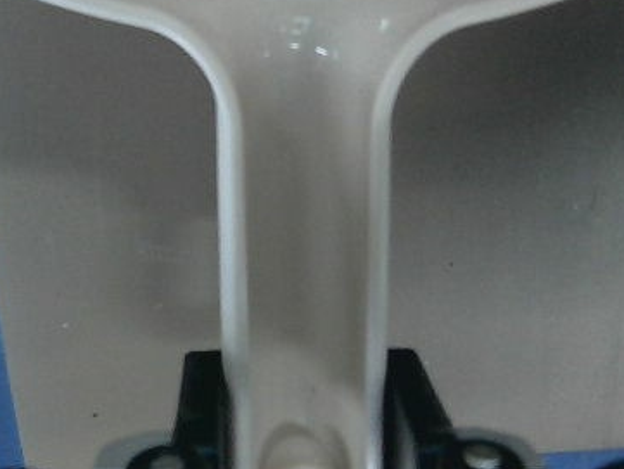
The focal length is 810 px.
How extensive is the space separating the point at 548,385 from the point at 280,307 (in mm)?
130

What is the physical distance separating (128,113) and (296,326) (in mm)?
83

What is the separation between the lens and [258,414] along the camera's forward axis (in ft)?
0.510

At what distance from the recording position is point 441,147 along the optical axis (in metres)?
0.220

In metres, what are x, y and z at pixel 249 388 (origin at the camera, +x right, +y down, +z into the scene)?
(-0.011, 0.028, 0.148)

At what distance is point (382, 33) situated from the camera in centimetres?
14.7

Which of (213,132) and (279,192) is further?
(213,132)

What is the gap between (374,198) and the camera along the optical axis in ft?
0.490

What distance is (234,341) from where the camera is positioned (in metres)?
0.148

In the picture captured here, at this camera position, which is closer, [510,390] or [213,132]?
[213,132]

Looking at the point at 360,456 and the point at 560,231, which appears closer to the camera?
the point at 360,456

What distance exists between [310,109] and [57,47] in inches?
3.25

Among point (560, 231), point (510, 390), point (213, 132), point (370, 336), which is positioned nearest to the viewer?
point (370, 336)

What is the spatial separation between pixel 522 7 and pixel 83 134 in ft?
0.386

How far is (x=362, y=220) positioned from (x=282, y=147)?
20 mm

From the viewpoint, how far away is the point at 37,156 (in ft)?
0.689

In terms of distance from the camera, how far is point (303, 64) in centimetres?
15.1

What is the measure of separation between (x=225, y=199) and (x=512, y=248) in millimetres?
115

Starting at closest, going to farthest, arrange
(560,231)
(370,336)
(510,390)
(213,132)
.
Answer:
(370,336)
(213,132)
(560,231)
(510,390)

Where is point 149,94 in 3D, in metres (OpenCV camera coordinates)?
(-0.042, -0.036, 0.206)

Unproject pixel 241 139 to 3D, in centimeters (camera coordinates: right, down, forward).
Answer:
(-1.3, -1.7, 14.4)

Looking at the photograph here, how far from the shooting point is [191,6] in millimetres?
144

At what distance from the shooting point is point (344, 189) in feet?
0.500
